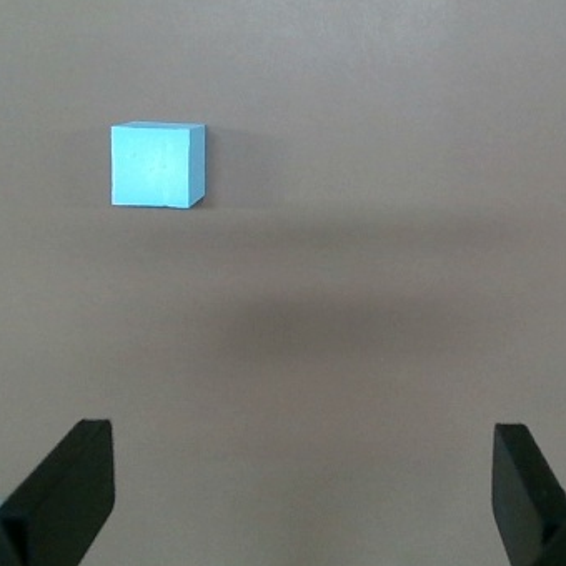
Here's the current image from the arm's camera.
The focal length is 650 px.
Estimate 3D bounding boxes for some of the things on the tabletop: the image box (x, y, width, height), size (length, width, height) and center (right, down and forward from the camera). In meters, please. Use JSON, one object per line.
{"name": "light blue cube", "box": [112, 122, 94, 86], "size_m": [0.067, 0.064, 0.053], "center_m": [-0.094, -0.099, 0.524]}

